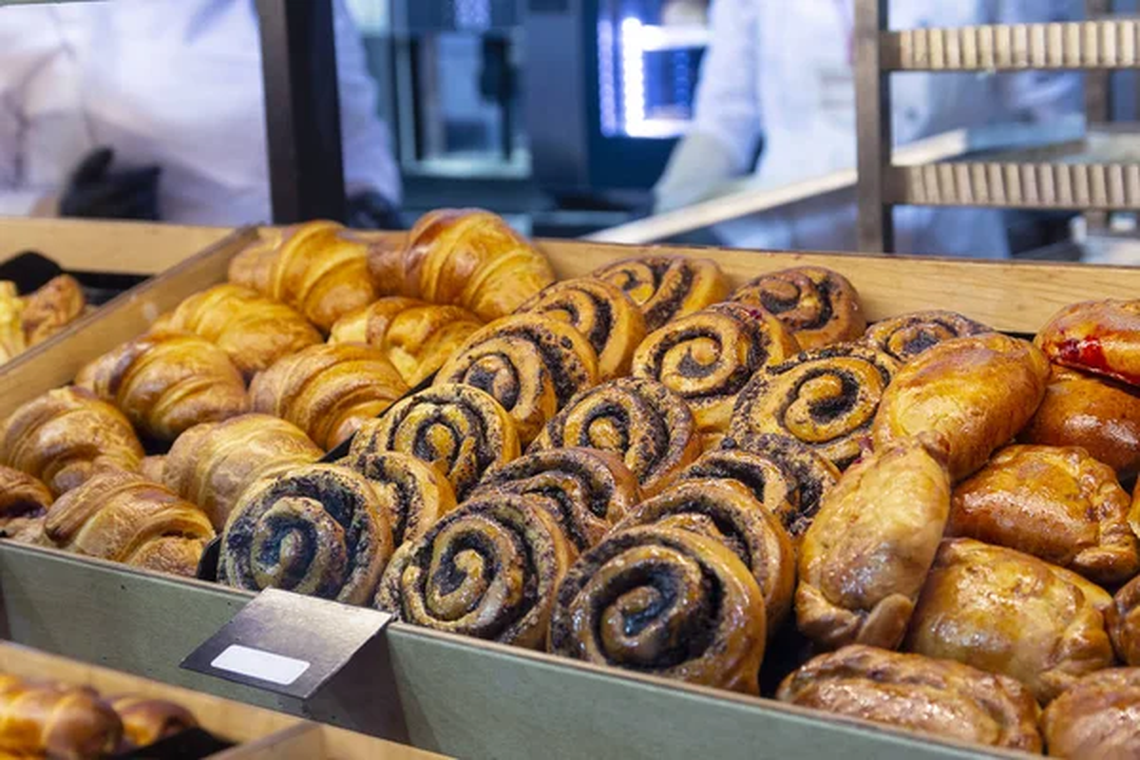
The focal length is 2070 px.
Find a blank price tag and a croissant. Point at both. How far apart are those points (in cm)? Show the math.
Blank price tag: pixel (287, 643), depth ≈ 96.7 cm
Croissant: pixel (462, 265), depth ≈ 137.8 cm
Gap across the image ≈ 20.8 cm
Depth gap = 137.8 − 96.7 = 41.1 cm
Straight-line distance = √(gap across the image² + depth gap²) = √(20.8² + 41.1²) = 46.1 cm
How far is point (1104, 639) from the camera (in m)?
0.92
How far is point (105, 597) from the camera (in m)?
1.06
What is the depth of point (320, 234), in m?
1.50
